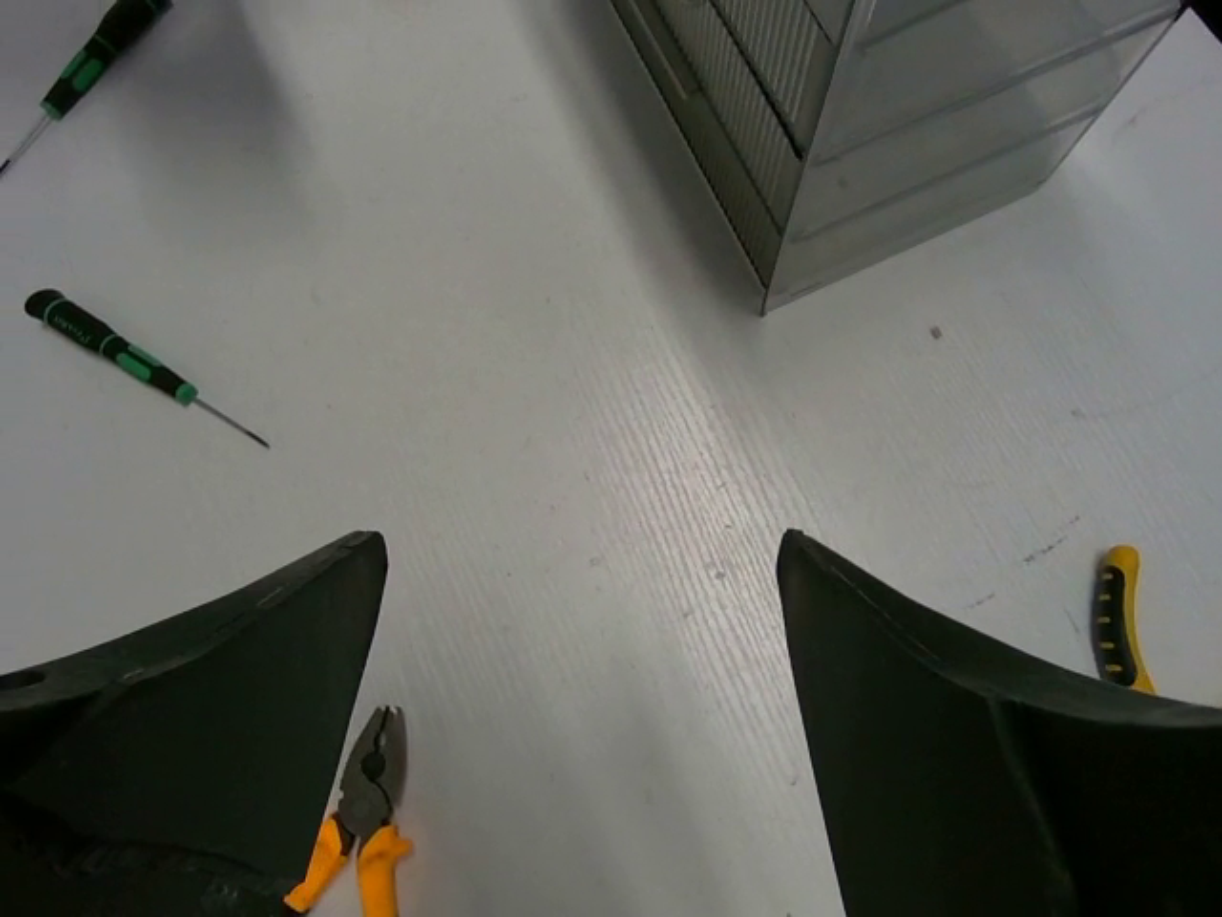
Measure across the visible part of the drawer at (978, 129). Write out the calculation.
Actual size ≈ 14.5 cm
Edge pixels: (797, 205), (1139, 62)
Apparent size = √((1139 − 797)² + (205 − 62)²) = 371 px
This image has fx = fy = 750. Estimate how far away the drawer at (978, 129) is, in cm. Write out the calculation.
Distance = focal length × actual size / apparent size = 750 × 14.5 / 371 = 29.3 cm
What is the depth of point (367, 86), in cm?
41.3
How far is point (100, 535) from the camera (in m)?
0.355
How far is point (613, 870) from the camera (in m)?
0.305
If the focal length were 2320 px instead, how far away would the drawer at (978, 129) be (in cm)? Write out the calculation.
Distance = focal length × actual size / apparent size = 2320 × 14.5 / 371 = 90.7 cm
